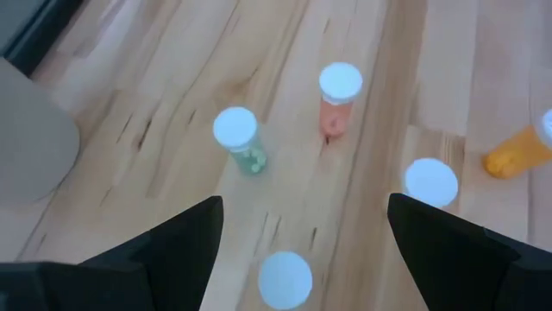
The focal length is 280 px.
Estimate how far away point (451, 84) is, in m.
0.231
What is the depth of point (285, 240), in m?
0.201
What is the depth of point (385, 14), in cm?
26.4
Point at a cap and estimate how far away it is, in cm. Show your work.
Position in the image: (340, 80)
Edges: (320, 89), (361, 75)
Apparent size = sqrt((361 - 320)^2 + (89 - 75)^2) = 43 px
True size ≈ 2.6 cm
Depth = focal length * true size / apparent size = 280 * 2.6 / 43 = 16.9 cm
